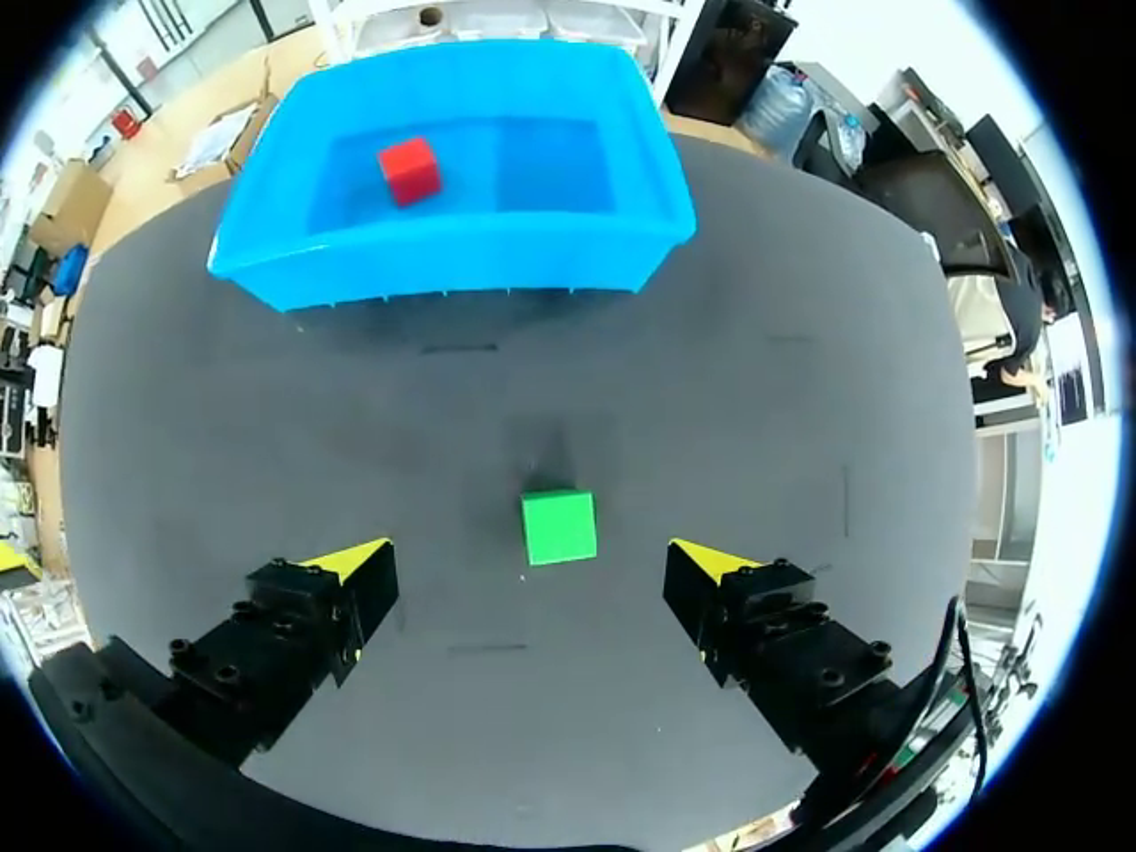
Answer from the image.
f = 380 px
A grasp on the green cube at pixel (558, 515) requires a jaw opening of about 2.9 centimetres.
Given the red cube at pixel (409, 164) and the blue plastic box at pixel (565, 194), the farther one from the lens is the blue plastic box.
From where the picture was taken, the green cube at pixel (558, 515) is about 15.1 centimetres away.
